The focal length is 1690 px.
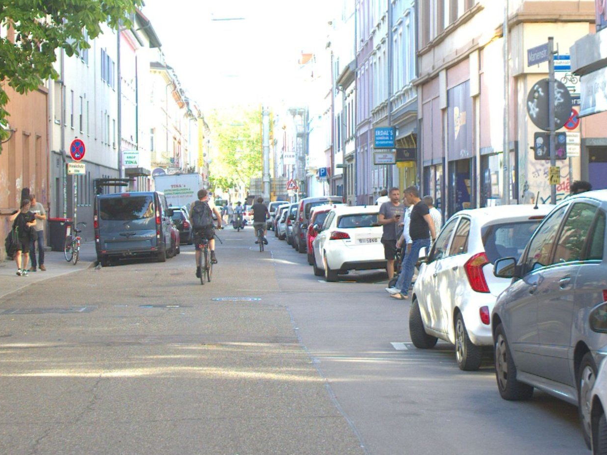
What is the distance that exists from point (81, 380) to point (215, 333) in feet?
17.2

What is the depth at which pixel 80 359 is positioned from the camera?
1666 centimetres

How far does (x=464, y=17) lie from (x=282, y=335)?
86.3 feet

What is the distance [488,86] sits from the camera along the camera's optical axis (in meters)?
39.3

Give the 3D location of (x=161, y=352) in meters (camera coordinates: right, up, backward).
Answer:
(-1.45, -1.27, -17.16)

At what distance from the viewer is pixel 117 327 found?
2061cm

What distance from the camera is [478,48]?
41447 millimetres

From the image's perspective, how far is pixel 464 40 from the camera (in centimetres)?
4413

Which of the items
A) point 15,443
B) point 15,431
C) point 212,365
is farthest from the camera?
point 212,365

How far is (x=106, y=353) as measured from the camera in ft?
56.1

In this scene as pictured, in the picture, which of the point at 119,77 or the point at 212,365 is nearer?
the point at 212,365

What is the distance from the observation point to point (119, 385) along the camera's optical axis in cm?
1400

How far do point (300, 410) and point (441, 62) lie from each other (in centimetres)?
3795

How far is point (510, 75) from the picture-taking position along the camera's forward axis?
3616cm

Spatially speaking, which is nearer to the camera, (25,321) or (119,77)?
(25,321)

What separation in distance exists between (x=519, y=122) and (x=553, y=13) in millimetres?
2184

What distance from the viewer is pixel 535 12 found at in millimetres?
32598

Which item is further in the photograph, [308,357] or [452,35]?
[452,35]

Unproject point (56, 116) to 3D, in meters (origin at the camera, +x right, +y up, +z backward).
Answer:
(-7.74, 3.46, -52.75)

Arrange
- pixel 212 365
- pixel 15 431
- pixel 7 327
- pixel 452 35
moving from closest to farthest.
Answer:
1. pixel 15 431
2. pixel 212 365
3. pixel 7 327
4. pixel 452 35

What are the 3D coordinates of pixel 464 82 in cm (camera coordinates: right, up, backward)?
(417, 372, -4382)

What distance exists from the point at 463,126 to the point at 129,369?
29687 millimetres

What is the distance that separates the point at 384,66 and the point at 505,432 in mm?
64196
